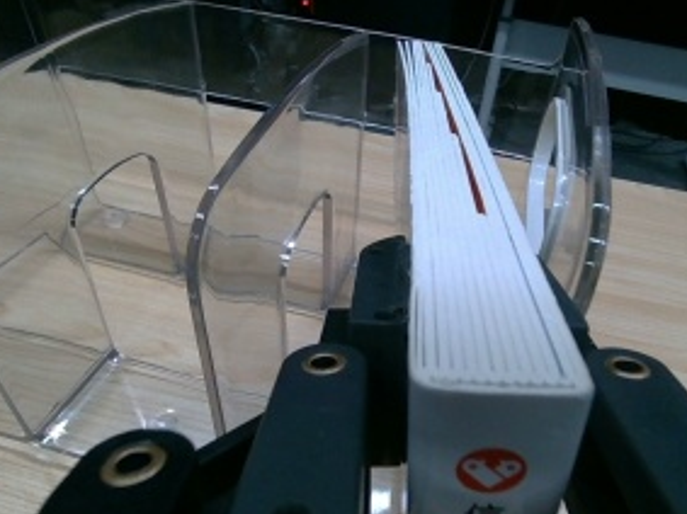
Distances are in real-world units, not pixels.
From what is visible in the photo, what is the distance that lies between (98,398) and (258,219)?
0.128 m

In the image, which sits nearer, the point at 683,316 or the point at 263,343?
the point at 263,343

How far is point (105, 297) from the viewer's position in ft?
0.891

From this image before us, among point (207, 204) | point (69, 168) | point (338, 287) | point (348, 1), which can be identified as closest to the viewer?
point (207, 204)

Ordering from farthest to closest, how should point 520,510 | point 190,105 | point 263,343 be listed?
point 190,105
point 263,343
point 520,510

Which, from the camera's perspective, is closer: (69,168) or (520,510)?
(520,510)

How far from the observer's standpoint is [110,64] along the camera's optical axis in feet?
0.651

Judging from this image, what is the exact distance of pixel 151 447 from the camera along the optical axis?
6.3cm

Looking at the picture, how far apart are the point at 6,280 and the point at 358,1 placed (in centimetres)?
169.8

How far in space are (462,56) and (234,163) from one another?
0.407 ft

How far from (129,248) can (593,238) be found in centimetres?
26.6

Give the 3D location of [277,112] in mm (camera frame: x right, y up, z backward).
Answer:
(-17, 38, -143)

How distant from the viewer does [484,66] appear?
8.20 inches

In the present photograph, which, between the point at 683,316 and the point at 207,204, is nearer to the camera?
the point at 207,204

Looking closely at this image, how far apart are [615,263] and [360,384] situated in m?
0.278

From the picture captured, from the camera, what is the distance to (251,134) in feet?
0.445

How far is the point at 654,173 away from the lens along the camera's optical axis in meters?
1.633

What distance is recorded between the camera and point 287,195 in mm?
166

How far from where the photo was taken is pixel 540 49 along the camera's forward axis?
1526mm

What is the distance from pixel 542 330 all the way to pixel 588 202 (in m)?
0.047

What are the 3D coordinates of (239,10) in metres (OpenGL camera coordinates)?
(-0.043, 0.102, -0.226)

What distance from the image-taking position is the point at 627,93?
1.597 meters

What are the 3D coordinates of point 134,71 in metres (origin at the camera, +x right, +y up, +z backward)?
(-0.078, 0.071, -0.211)
